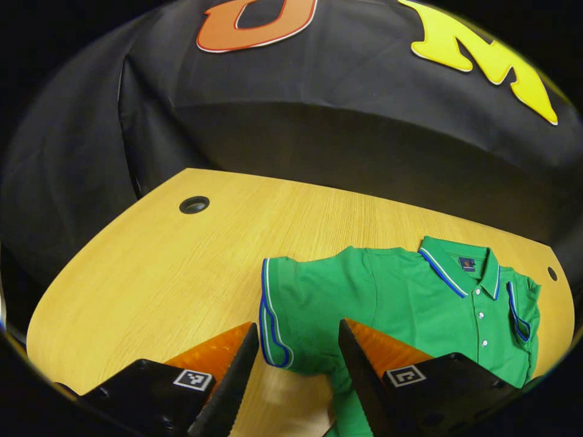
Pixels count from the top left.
Query: What's the depth of the spot at (268,112) in this frame?
Result: 25.5 centimetres
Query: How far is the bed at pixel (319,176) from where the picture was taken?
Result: not in the image
Query: What is the true 3D distance from the spot at (433,166) to the spot at (407,116)?
Result: 9.9 centimetres
